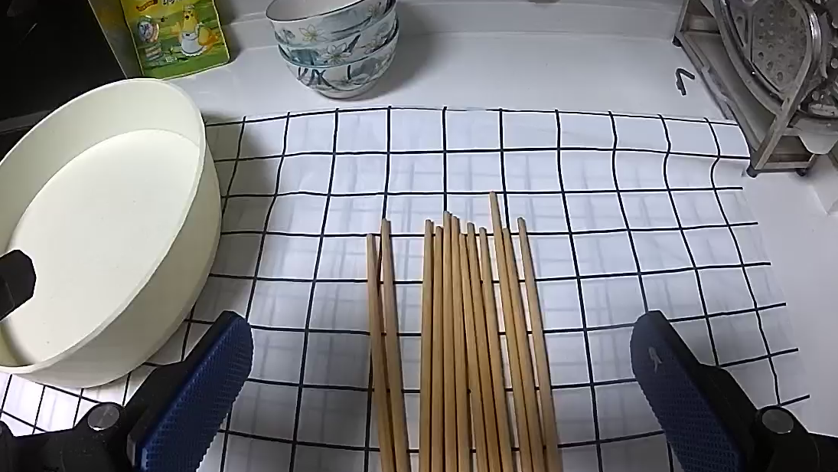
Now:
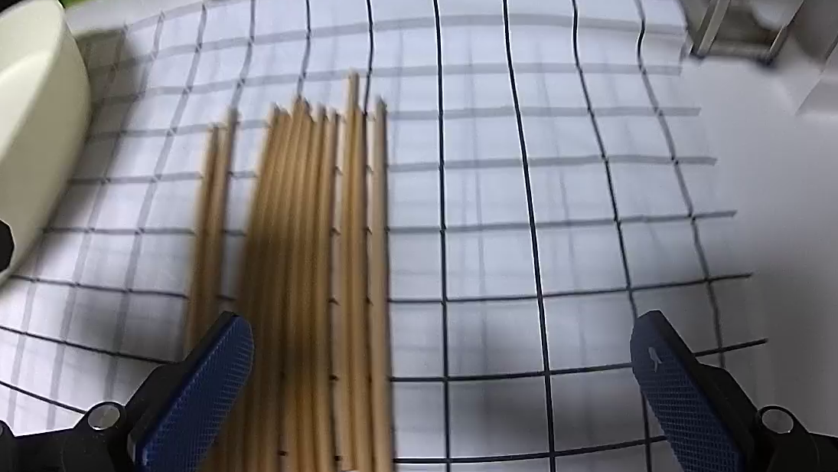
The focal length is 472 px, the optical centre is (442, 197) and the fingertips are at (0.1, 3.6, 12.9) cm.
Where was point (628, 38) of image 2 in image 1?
[704, 164]
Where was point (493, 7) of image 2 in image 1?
[604, 139]
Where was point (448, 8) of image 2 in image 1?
[568, 139]
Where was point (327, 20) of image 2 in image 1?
[462, 141]
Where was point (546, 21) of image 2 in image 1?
[646, 152]
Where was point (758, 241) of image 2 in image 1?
[802, 323]
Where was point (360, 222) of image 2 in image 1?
[523, 325]
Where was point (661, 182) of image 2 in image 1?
[734, 284]
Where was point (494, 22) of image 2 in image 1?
[603, 151]
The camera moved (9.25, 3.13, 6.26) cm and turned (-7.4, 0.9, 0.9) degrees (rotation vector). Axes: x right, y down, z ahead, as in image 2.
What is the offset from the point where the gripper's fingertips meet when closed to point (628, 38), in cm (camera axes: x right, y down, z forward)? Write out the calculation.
Match in image 1: (704, 164)
Lens distortion: too large to triangulate
Depth ≈ 29.5 cm
Right of the camera ≈ 12.9 cm
Down from the camera ≈ -11.0 cm
From the fingertips = (right, down, depth) - fingertips = (12.9, -11.0, 29.5) - (0.1, 3.6, 12.9) = (12.8, -14.6, 16.6) cm
Would the fingertips close on that exact spot? no
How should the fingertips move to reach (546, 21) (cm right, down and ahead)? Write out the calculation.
Match in image 1: (646, 152)
Lens distortion: too large to triangulate
Depth ≈ 29.8 cm
Right of the camera ≈ 7.1 cm
Down from the camera ≈ -11.9 cm
From the fingertips = (right, down, depth) - fingertips = (7.1, -11.9, 29.8) - (0.1, 3.6, 12.9) = (7.0, -15.5, 16.9) cm
Would the fingertips close on that exact spot? no
